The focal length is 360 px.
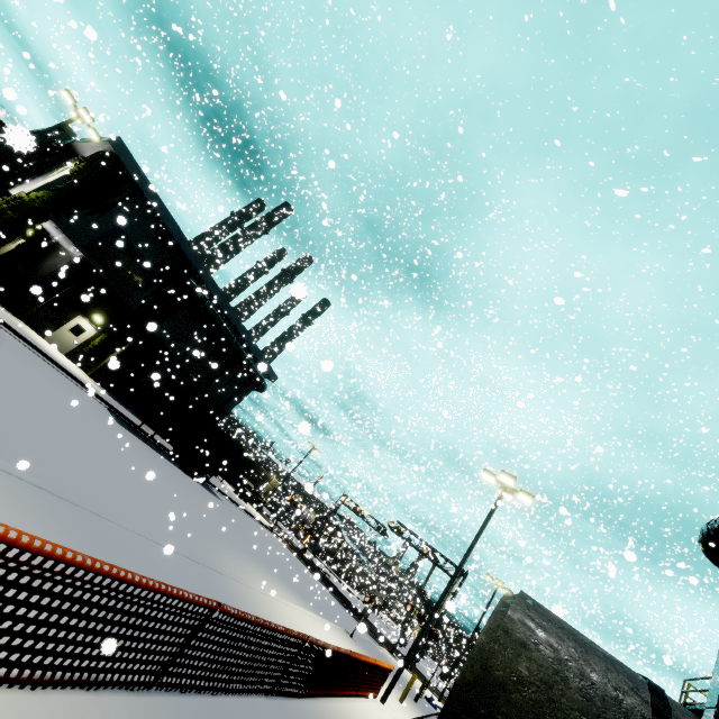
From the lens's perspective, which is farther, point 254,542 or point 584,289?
point 254,542

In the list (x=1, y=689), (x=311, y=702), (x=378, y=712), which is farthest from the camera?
(x=378, y=712)

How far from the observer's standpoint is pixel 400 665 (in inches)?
295

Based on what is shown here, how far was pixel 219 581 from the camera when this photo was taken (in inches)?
393

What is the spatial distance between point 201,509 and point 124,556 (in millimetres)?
12859

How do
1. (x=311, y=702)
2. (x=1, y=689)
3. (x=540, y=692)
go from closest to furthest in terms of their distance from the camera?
(x=540, y=692)
(x=1, y=689)
(x=311, y=702)

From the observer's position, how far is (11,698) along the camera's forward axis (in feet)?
9.90

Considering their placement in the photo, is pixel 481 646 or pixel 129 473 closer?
pixel 481 646

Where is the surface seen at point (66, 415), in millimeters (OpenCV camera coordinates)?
(-10659, 2025, 13094)

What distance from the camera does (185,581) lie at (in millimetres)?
8109

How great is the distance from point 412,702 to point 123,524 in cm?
1895

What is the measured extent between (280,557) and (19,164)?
134 ft

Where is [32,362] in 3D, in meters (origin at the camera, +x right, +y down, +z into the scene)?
(-14.37, 0.12, 15.77)

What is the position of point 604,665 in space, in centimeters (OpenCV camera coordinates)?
(211, 263, 309)

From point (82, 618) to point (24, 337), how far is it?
792 inches

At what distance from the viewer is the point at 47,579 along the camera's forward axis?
3.07 metres

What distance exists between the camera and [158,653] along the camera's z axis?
4.34 meters

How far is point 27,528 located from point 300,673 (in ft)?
19.3

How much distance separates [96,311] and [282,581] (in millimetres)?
20482

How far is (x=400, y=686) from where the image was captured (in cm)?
1923

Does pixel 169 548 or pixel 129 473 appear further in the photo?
pixel 129 473

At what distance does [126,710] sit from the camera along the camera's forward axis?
3850 mm

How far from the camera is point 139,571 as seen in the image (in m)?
6.75
